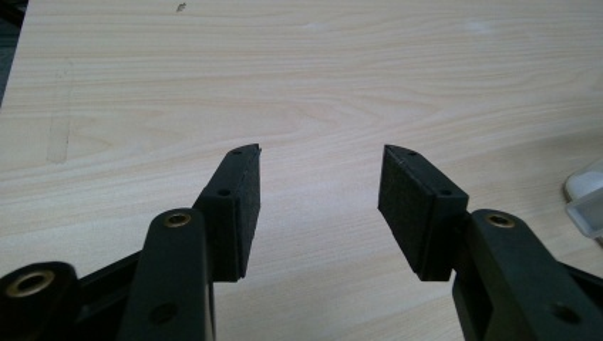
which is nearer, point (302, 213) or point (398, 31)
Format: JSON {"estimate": "point (302, 213)"}
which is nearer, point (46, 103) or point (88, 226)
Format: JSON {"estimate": "point (88, 226)"}
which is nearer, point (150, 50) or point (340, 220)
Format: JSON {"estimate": "point (340, 220)"}
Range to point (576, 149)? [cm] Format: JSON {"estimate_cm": 26.0}
